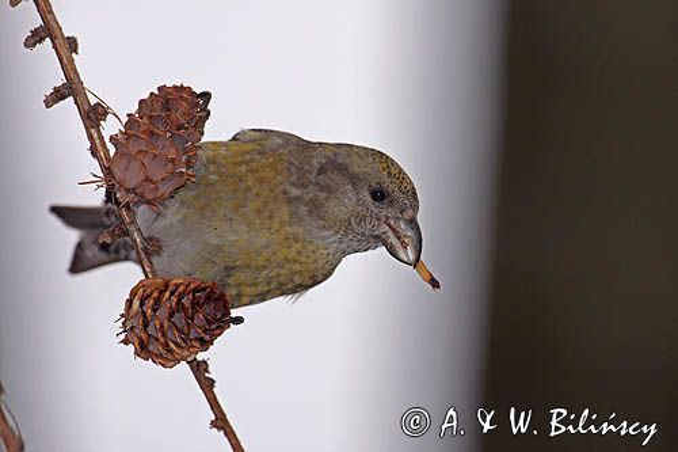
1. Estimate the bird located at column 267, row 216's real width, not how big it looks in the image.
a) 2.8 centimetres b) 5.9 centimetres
b)
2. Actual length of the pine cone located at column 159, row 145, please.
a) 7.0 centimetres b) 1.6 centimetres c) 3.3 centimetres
c)
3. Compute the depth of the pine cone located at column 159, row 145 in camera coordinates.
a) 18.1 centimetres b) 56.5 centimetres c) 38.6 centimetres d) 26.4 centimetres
c)
